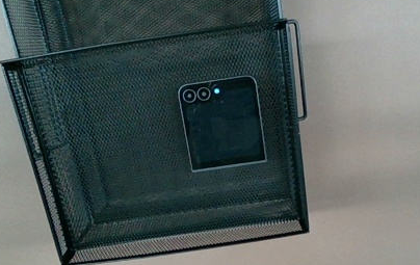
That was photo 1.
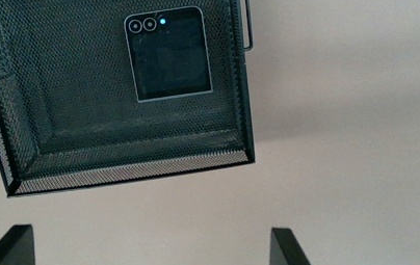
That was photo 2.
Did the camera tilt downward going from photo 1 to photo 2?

yes

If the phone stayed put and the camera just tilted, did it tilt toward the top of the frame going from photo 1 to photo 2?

no

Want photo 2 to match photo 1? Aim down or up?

up

